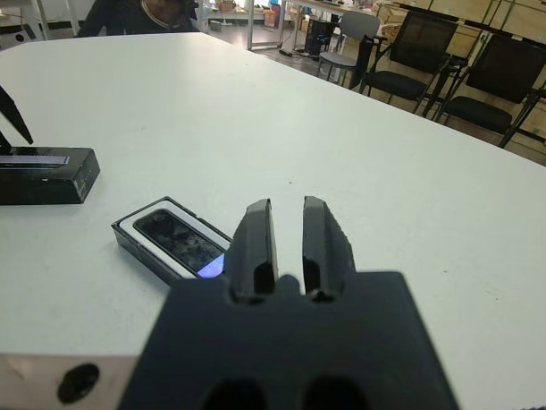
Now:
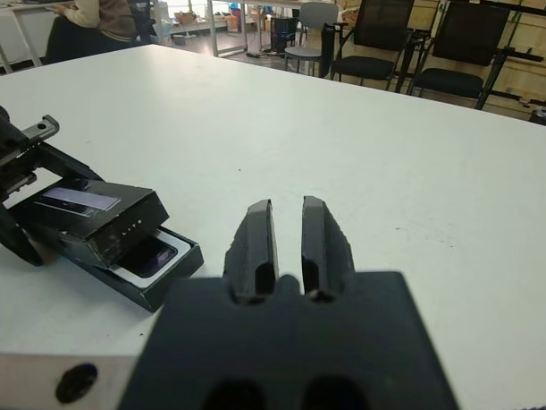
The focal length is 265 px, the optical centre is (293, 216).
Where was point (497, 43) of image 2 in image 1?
[532, 83]
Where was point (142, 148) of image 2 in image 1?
[195, 146]
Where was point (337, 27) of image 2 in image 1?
[376, 40]
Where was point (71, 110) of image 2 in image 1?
[123, 92]
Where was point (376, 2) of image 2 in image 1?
[418, 21]
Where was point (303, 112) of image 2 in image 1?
[349, 131]
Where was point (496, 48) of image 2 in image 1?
[530, 88]
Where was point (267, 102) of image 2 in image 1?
[314, 115]
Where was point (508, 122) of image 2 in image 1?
out of view
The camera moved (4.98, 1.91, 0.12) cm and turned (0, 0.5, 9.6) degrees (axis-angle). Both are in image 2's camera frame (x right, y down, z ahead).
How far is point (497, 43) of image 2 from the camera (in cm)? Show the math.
Same point in image 1: (532, 83)
Lens distortion: too large to triangulate
Estimated depth: about 190.3 cm
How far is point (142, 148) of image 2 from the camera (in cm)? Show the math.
Same point in image 1: (195, 146)
Lens distortion: small
Without the rotation = (195, 146) rotated by (0, -0.5, -9.6) degrees = (182, 163)
Shift in x = 182 - 142 = 40 px
Pixels from centre = 182 - 293 = -111 px
Depth = (focal length * move right - pixels from centre * move ahead) / shift = (265 * 4.98 - (-111) * 0.12) / 40 = (1319.7 - (-13.32)) / 40 = 1333.02 / 40 = 33.3 cm
